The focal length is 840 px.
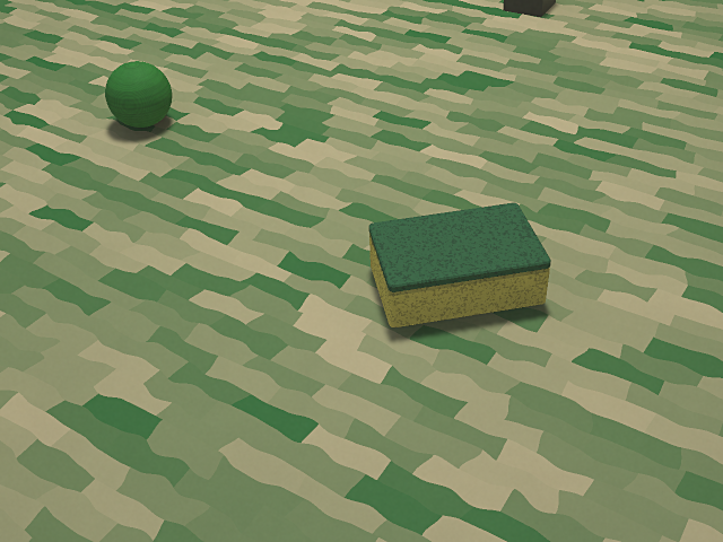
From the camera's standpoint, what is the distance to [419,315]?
0.530m

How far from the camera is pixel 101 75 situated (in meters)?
0.832

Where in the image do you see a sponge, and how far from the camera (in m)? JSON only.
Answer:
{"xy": [458, 264], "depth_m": 0.524}

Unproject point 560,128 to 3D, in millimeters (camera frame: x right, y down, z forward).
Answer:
(171, -122, 719)

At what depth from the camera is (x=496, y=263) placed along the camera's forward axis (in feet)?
1.718

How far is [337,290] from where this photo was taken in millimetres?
566

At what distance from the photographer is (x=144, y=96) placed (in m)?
0.710

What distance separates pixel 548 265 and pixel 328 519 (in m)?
0.210

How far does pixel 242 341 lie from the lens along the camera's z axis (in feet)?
1.744

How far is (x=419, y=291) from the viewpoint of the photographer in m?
0.518

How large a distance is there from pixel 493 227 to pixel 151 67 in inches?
13.74

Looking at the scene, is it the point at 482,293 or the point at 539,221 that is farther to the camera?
the point at 539,221

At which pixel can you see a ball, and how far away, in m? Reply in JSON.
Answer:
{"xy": [138, 94], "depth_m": 0.708}

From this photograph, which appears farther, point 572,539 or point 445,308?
point 445,308

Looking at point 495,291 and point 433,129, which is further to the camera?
point 433,129

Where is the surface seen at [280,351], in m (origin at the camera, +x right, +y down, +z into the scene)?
(-0.050, 0.050, 0.523)

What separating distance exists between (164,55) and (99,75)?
69 millimetres

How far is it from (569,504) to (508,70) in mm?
489

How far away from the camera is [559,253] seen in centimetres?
58.8
